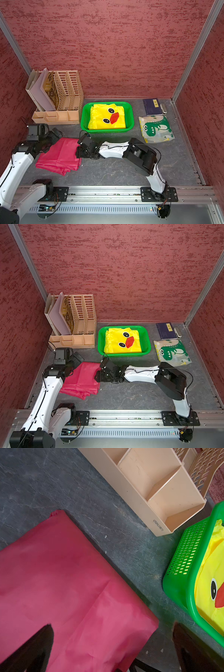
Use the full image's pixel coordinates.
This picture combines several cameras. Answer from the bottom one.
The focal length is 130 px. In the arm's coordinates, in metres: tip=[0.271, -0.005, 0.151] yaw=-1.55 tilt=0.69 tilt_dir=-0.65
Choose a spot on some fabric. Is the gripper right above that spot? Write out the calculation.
Fabric: pixel (51, 583)
Going straight down, the gripper lands at: (82, 599)
Gap right in the picture ~ -0.042 m
Gap up in the picture ~ 0.024 m
Picture right, in the arm's axes = (cos(yaw), sin(yaw)) = (cos(-1.55), sin(-1.55)) = (0.021, -1.000)
Picture up, in the arm's axes = (-sin(yaw), cos(yaw)) = (1.000, 0.021)
Move = gap right * picture right + gap up * picture up = -0.042 * (0.021, -1.000) + 0.024 * (1.000, 0.021) = (0.023, 0.043) m
Target = tip + move = (0.271, -0.005) + (0.023, 0.043) = (0.294, 0.038) m
Distance to move = sqrt(0.023**2 + 0.043**2) = 0.049 m
Lined up (within 0.02 m)? 0.049 >= 0.02, so no
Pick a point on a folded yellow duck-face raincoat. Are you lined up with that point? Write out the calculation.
Folded yellow duck-face raincoat: pixel (220, 574)
Going straight down, the gripper lands at: (82, 599)
Gap right in the picture ~ 0.390 m
Gap up in the picture ~ 0.024 m
Picture right, in the arm's axes = (cos(yaw), sin(yaw)) = (cos(-1.55), sin(-1.55)) = (0.021, -1.000)
Picture up, in the arm's axes = (-sin(yaw), cos(yaw)) = (1.000, 0.021)
Move = gap right * picture right + gap up * picture up = 0.390 * (0.021, -1.000) + 0.024 * (1.000, 0.021) = (0.032, -0.389) m
Target = tip + move = (0.271, -0.005) + (0.032, -0.389) = (0.303, -0.394) m
Distance to move = sqrt(0.032**2 + (-0.389)**2) = 0.390 m
Lined up (within 0.02 m)? 0.390 >= 0.02, so no
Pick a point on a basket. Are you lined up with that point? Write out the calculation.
Basket: pixel (190, 603)
Going straight down, the gripper lands at: (82, 599)
Gap right in the picture ~ 0.166 m
Gap up in the picture ~ -0.012 m
Picture right, in the arm's axes = (cos(yaw), sin(yaw)) = (cos(-1.55), sin(-1.55)) = (0.021, -1.000)
Picture up, in the arm's axes = (-sin(yaw), cos(yaw)) = (1.000, 0.021)
Move = gap right * picture right + gap up * picture up = 0.166 * (0.021, -1.000) + (-0.012) * (1.000, 0.021) = (-0.009, -0.166) m
Target = tip + move = (0.271, -0.005) + (-0.009, -0.166) = (0.262, -0.171) m
Distance to move = sqrt((-0.009)**2 + (-0.166)**2) = 0.166 m
Lined up (within 0.02 m)? 0.166 >= 0.02, so no
